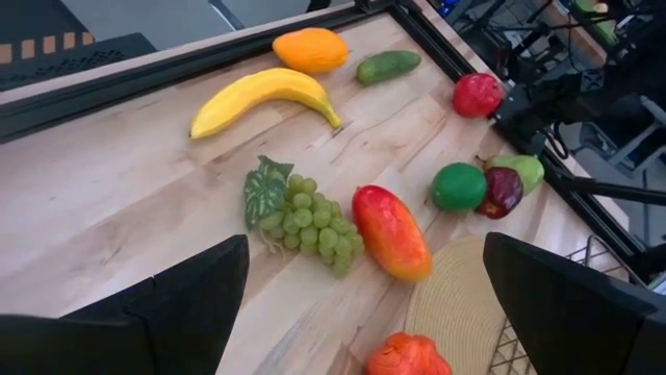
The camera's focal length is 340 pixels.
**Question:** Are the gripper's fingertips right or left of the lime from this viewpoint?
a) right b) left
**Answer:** b

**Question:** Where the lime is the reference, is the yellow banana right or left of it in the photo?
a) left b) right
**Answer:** a

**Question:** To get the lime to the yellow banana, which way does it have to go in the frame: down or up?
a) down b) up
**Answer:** b

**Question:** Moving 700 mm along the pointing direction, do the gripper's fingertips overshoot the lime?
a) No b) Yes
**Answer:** b

